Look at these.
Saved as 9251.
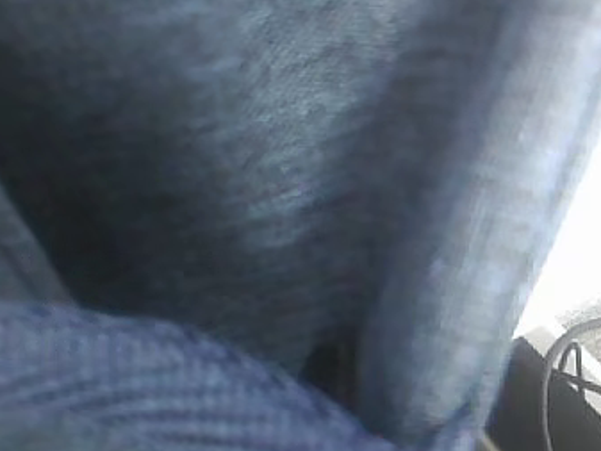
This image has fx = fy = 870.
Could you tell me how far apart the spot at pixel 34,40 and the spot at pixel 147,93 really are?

14mm

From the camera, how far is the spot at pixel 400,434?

95mm

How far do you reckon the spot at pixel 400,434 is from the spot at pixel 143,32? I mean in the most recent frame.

54mm

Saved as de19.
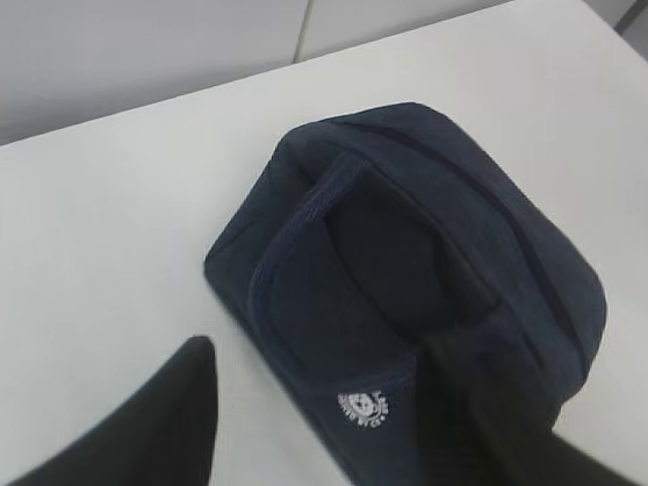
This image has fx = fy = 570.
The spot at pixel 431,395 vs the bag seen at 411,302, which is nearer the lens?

the spot at pixel 431,395

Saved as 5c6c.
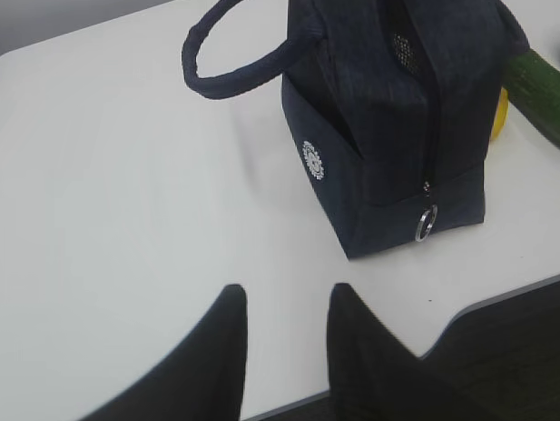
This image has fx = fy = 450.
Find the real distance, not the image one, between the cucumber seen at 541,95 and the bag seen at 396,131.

229mm

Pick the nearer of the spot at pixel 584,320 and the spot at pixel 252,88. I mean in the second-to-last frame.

the spot at pixel 584,320

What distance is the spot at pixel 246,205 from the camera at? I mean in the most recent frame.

445mm

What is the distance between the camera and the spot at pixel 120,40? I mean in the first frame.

102mm

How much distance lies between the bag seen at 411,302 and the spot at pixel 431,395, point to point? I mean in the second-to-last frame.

204mm

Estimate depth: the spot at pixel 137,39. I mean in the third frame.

660mm

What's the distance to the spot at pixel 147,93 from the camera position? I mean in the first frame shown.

104mm

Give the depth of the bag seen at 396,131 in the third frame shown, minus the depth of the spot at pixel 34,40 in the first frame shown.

174mm

